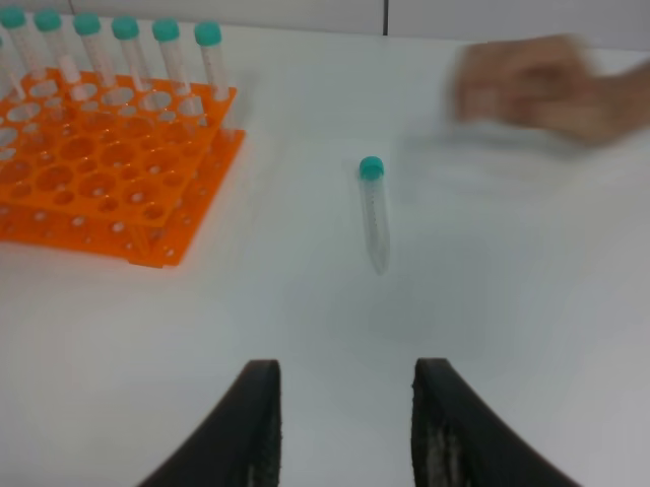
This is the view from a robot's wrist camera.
To line up with the rack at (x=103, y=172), the gripper must shift left.
The forward distance from the fingertips along the approach axis to the rack is 0.366 m.
Measured against the claw, the tube lies right.
For the fingertips to be even with the tube, the arm must advance 0.372 m.
